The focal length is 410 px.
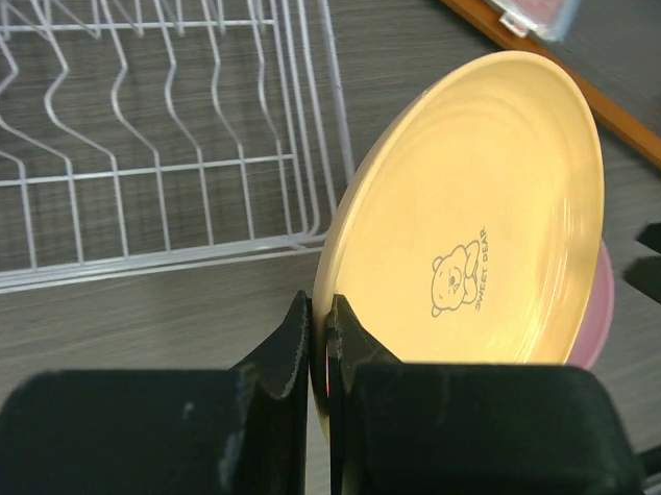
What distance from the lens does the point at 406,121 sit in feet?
0.430

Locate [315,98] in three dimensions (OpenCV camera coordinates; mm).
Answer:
(-13, -127, 349)

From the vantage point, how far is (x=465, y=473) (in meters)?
0.029

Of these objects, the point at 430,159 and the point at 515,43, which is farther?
the point at 515,43

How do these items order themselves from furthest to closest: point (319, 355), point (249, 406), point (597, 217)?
point (597, 217), point (319, 355), point (249, 406)

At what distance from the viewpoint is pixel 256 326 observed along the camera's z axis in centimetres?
32.8

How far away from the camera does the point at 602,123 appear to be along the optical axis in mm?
398

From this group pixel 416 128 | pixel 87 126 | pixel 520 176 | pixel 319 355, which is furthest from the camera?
pixel 87 126

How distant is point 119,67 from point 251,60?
0.103m

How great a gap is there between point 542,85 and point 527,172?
0.045 meters

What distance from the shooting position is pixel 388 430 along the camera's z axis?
0.034 m

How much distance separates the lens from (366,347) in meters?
0.091

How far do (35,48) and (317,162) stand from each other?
22.8cm

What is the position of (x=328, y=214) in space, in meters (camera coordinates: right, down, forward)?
(-0.001, -0.028, 0.347)

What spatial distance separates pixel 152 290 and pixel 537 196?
0.271 metres

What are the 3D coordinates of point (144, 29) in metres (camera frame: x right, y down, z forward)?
(-0.148, -0.173, 0.324)

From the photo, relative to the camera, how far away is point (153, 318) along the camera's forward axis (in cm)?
31.1

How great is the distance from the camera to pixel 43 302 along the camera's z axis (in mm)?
295

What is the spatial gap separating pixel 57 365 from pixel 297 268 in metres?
0.190

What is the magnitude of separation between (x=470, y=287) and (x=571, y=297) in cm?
7.8

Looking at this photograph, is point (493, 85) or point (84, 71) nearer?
point (493, 85)

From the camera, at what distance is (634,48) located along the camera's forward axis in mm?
430

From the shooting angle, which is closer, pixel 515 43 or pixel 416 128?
pixel 416 128
